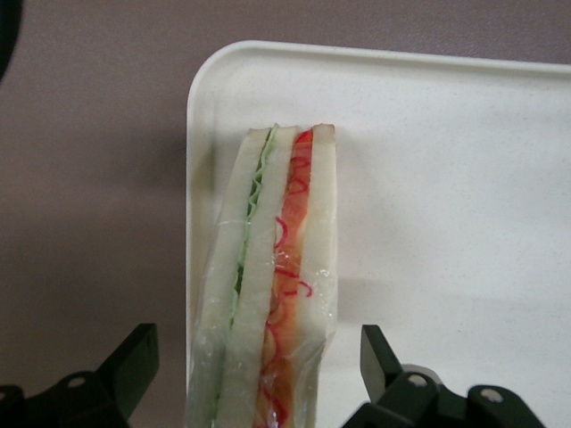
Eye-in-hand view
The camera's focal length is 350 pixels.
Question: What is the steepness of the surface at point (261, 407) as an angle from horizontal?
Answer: 22 deg.

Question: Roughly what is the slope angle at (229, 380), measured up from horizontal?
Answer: 21 deg.

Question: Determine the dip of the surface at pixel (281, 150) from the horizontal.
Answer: 60 deg.

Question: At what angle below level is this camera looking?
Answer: 72 deg.

